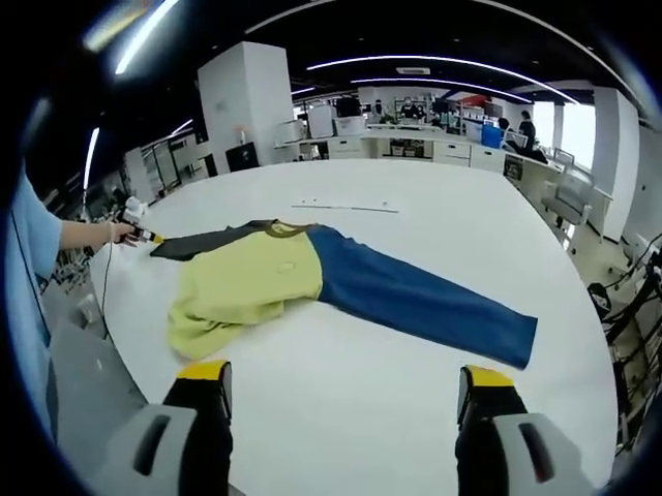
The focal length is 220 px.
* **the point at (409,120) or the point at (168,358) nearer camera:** the point at (168,358)
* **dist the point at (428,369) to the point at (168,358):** 36 centimeters
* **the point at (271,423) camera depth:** 17 centimeters
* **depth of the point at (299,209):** 56 centimeters
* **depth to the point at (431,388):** 18 centimeters
